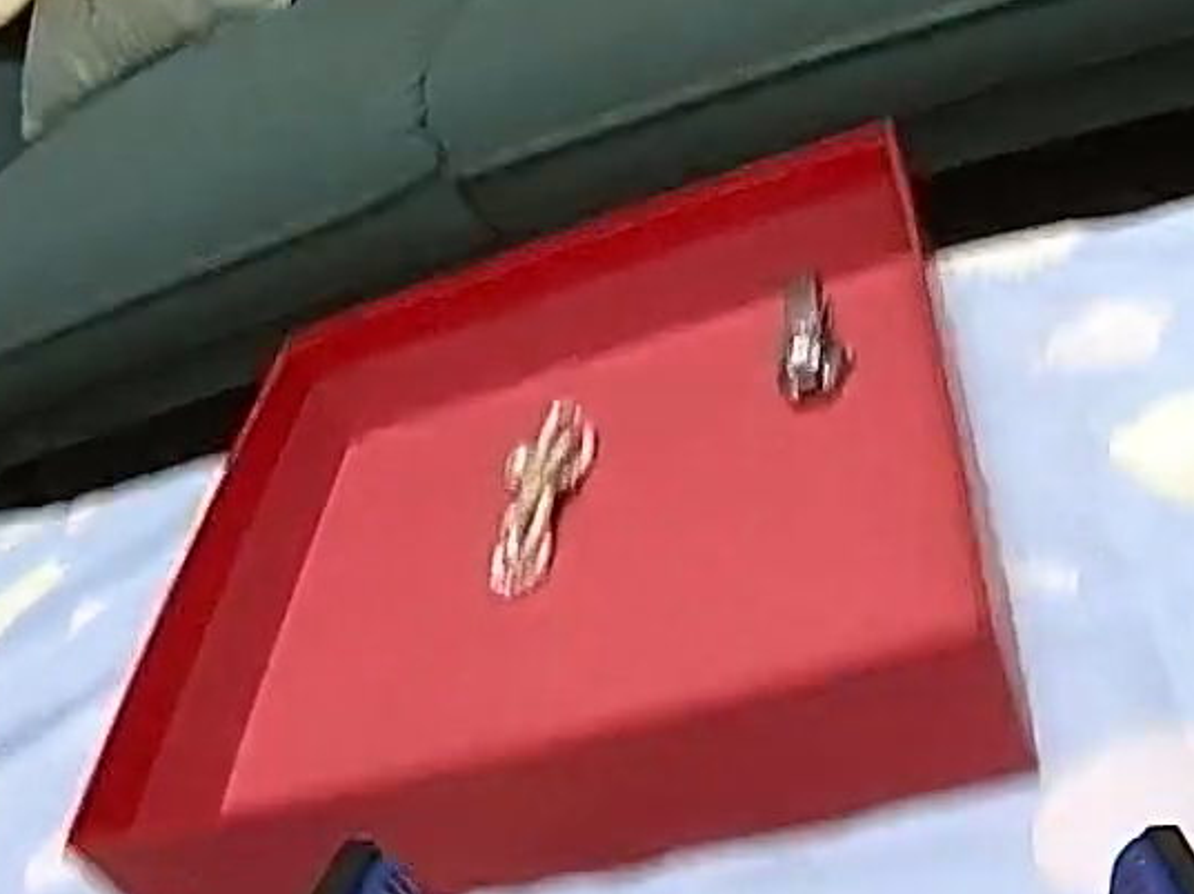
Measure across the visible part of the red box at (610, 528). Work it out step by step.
Actual span ≈ 24.8 cm
Edge pixels: (154, 630), (966, 449)
Apparent span = √((966 − 154)² + (630 − 449)²) = 832 px
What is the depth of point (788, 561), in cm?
37.7
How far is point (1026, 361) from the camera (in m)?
0.402
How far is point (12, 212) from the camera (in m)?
1.191
